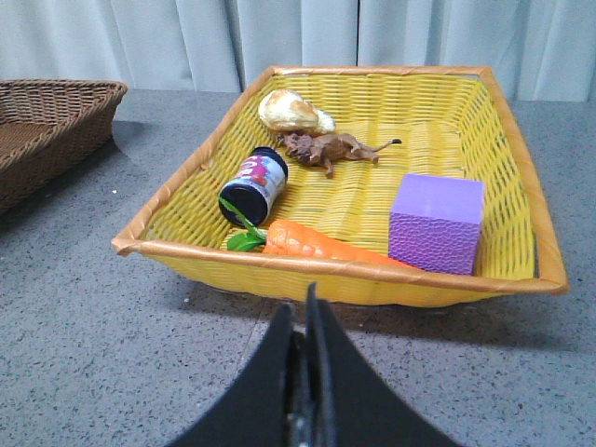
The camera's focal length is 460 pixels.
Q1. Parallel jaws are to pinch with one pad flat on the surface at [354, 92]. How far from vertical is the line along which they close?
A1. About 78 deg

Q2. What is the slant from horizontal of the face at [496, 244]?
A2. About 53 deg

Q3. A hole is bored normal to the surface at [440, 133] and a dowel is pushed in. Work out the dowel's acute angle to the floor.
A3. About 85 deg

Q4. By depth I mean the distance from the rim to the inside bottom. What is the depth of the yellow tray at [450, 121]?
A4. About 2.7 inches

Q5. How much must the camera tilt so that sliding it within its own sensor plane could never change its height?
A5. About 56 deg

